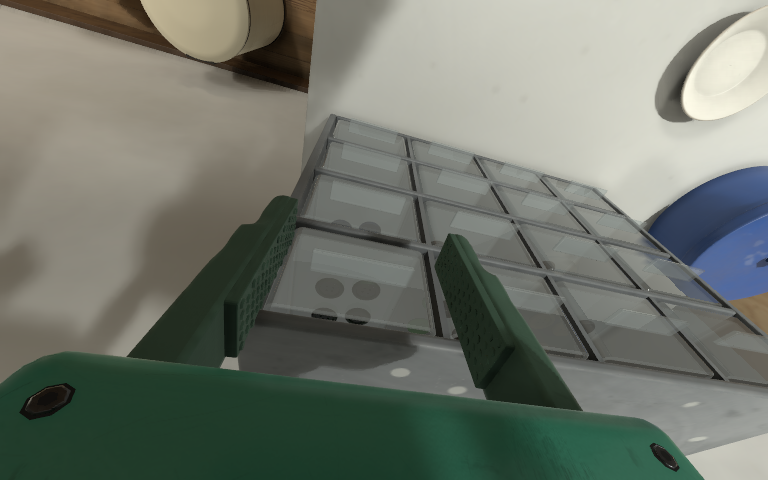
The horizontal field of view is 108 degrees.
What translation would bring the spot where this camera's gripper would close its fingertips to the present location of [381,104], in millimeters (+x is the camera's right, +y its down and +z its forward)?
(3, -162, 197)

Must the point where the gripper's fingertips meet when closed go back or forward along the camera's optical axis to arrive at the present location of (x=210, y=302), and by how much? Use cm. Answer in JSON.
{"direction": "back", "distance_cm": 7.9}

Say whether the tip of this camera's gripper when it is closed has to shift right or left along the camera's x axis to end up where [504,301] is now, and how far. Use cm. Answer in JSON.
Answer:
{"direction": "right", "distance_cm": 5.0}

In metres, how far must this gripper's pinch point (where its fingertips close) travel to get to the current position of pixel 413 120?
0.260

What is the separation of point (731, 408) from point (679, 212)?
0.354 metres

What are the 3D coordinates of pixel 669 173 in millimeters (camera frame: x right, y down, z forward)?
(413, -96, 404)

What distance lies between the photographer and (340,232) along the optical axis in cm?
18.6

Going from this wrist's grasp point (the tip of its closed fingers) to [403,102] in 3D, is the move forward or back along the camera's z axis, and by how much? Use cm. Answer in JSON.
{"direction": "forward", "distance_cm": 19.6}

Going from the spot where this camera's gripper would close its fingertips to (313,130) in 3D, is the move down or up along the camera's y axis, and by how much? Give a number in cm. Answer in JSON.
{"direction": "up", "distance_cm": 13.7}

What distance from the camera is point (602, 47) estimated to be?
0.307 metres

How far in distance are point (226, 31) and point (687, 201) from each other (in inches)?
38.96

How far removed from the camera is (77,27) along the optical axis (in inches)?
34.57

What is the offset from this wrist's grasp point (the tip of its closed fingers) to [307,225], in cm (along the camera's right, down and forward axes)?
(-4.3, -0.4, 3.6)

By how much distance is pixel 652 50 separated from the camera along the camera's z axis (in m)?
0.309

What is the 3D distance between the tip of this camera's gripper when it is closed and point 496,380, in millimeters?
87

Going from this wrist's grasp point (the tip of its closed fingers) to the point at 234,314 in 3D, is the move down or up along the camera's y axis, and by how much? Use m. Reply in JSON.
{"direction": "down", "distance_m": 0.024}

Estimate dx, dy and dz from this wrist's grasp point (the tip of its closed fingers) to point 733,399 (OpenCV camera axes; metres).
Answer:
(0.228, 0.106, 0.031)

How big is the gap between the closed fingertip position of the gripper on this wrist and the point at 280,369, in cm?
8.9

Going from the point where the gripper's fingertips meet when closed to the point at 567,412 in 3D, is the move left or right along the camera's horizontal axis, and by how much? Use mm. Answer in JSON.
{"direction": "right", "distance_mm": 41}

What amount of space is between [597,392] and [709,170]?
452 mm
